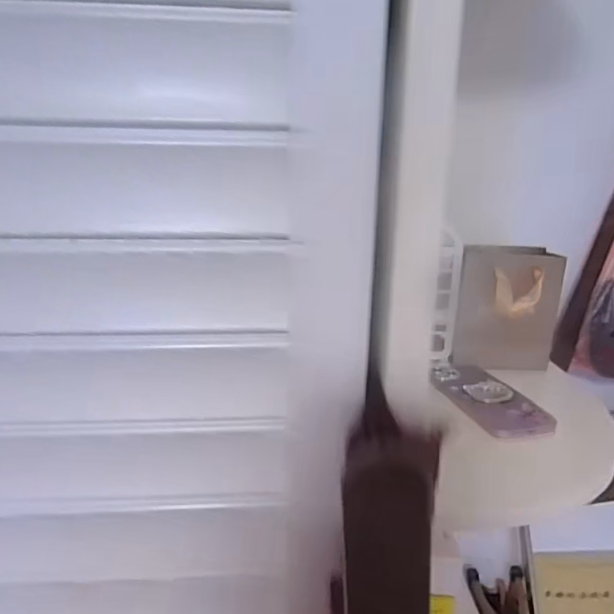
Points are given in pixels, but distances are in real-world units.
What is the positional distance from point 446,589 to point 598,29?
80.78 inches

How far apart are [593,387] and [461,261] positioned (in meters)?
0.517

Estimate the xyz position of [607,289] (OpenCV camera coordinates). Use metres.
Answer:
(0.514, -0.030, 0.848)

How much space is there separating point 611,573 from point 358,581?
1.180 m

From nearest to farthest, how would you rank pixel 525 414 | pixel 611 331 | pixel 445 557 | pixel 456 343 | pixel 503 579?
pixel 525 414
pixel 456 343
pixel 611 331
pixel 445 557
pixel 503 579

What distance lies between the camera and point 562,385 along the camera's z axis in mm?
993

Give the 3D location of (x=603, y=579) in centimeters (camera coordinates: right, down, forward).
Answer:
(67.7, 62.2, 113.0)

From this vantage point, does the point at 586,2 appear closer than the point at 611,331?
No

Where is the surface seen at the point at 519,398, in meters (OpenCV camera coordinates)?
(0.243, 0.104, 0.565)

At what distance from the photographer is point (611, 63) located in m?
1.820

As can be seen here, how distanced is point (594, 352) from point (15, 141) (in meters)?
0.904

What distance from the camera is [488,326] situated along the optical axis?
26.50 inches

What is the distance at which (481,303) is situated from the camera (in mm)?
666

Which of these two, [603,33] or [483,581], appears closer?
[483,581]

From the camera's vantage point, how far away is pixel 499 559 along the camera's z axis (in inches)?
43.11

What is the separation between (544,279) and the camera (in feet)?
2.082

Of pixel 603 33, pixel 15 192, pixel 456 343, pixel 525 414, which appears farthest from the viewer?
pixel 603 33

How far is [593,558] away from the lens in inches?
44.52

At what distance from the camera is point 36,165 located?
448 millimetres

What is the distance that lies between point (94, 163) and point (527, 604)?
1.090 m

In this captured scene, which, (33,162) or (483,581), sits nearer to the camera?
(33,162)

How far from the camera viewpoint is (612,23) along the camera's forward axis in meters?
1.882
